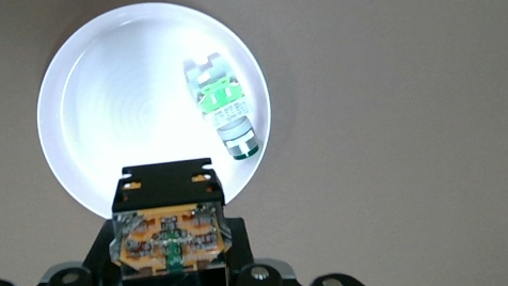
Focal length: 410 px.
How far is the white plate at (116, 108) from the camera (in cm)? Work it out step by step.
True size ≈ 18.3 cm
Edges: (37, 122), (267, 91)
Apparent size = √((267 - 37)² + (122 - 91)²) = 232 px
Distance = focal length · true size / apparent size = 410 · 18.3 / 232 = 32.3 cm
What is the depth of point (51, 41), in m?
0.326
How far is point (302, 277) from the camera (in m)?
0.385
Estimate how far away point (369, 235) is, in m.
0.383
